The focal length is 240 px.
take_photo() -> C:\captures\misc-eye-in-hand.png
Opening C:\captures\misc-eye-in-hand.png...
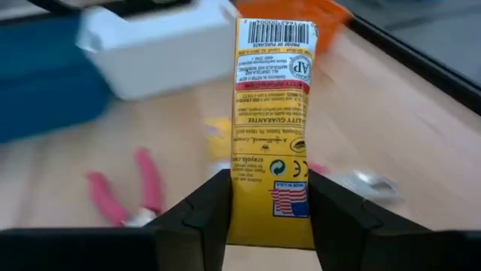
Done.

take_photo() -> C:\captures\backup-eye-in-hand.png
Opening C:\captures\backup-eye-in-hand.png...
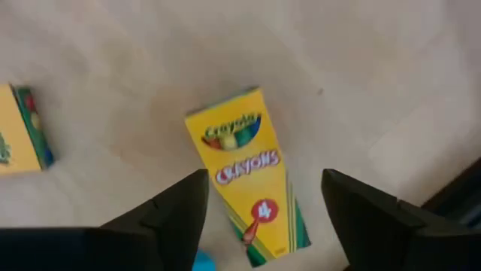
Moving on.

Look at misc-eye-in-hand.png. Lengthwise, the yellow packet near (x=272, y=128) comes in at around 87 millimetres.
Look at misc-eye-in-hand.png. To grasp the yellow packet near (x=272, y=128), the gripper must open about 28 millimetres.
